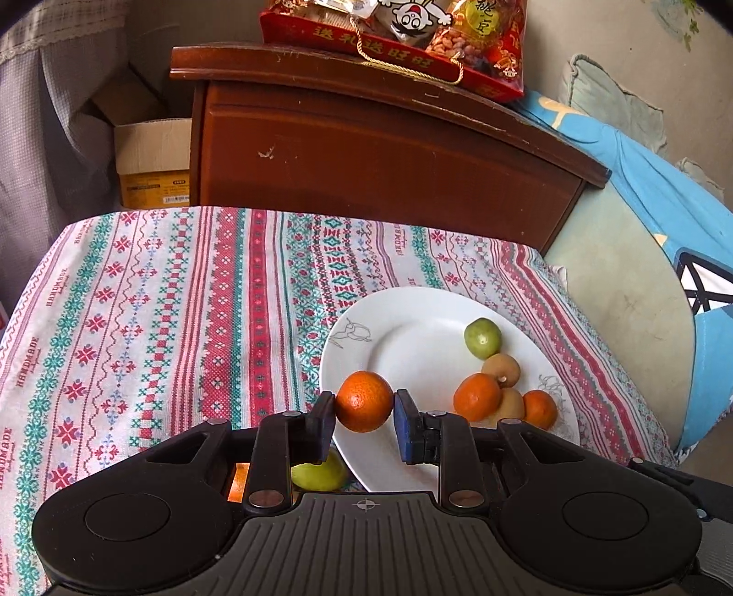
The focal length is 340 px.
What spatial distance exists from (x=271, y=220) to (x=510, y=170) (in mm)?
256

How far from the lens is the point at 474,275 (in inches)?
13.74

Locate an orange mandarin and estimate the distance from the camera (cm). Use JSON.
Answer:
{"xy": [363, 401], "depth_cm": 13.7}

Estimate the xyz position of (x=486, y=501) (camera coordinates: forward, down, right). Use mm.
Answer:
(59, 38, 24)

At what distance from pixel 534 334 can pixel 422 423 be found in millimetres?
256

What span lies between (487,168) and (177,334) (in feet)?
1.077

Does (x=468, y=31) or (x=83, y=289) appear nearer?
(x=83, y=289)

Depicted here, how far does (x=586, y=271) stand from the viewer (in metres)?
0.379

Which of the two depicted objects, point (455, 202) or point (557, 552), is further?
point (455, 202)

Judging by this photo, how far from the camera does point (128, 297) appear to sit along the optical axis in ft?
0.695

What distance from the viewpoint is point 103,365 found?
0.171 meters

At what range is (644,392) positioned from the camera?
284 millimetres

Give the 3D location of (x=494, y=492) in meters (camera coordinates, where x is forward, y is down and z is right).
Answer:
(0.063, 0.037, 0.027)

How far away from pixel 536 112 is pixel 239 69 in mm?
474

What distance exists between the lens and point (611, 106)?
452 mm

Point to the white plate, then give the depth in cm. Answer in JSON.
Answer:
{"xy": [412, 348], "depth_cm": 24.8}

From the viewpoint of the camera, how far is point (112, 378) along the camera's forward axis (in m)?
0.168

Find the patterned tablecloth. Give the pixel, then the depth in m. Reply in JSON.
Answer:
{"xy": [160, 321], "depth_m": 0.208}

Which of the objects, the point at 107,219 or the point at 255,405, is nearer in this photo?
the point at 255,405

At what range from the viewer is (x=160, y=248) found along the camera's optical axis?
0.247m
